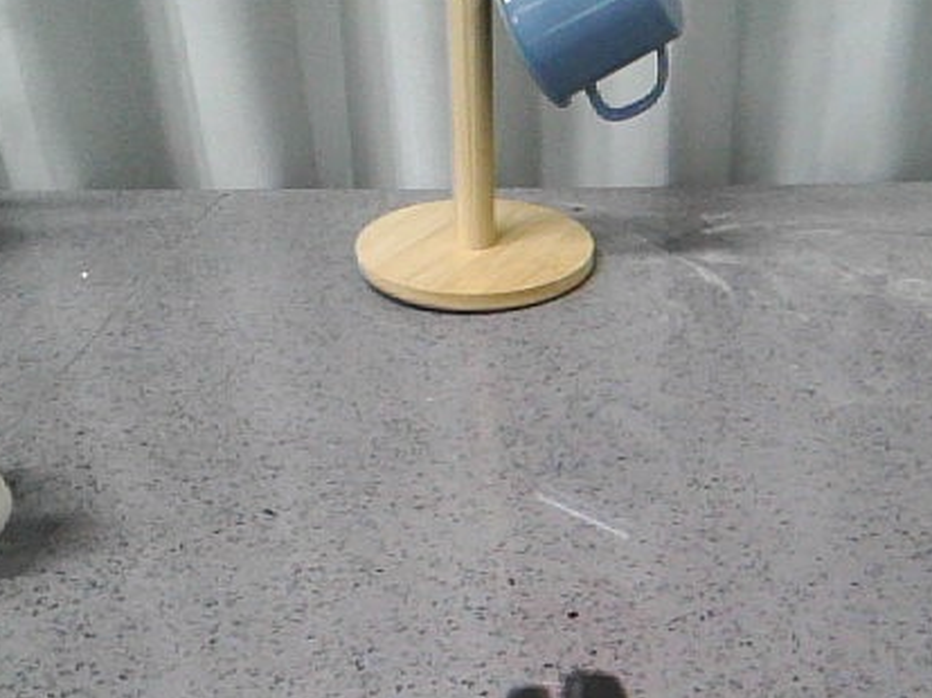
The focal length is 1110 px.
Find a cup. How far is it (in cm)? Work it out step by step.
Pixel: (584, 12)
Edge pixels: (512, 36), (676, 36)
Size in the image = 676 - 512 = 164 px
Actual size ~ 7.7 cm
Depth = focal length * actual size / size in the image = 1110 * 7.7 / 164 = 52.1 cm
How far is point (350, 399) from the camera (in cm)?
47.6
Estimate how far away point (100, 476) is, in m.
0.428
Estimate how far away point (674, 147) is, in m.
0.713
